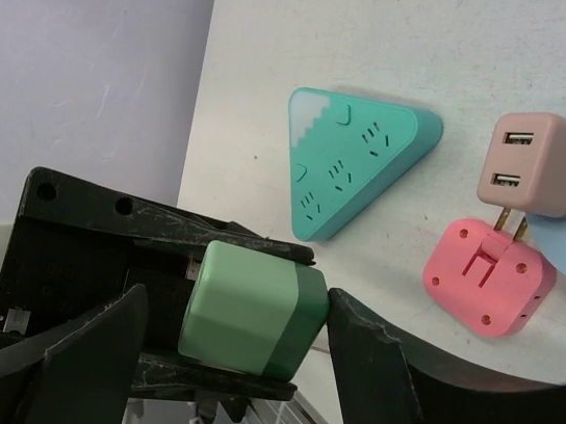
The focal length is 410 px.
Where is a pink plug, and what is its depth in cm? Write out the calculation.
Pixel: (487, 277)
Opposite edges: (443, 235), (538, 305)
Apparent size = √((538 − 443)² + (305 − 235)²) = 118 px
Actual size ≈ 6.6 cm
Depth = focal length × actual size / apparent size = 410 × 6.6 / 118 = 22.9 cm
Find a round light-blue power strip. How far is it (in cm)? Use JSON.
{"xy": [559, 236], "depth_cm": 19.5}
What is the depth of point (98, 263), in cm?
18.7
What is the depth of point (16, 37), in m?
0.60
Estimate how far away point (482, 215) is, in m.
0.26
